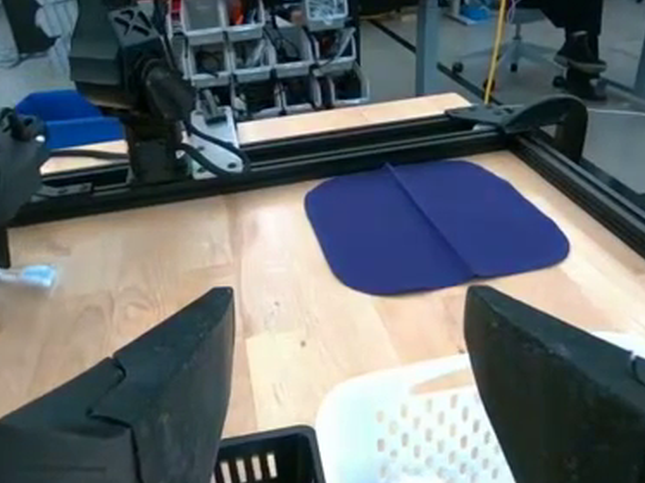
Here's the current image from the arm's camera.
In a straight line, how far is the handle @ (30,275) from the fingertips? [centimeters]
42.0

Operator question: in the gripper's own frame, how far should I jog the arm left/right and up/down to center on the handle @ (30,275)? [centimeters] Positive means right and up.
-23.1, -15.4

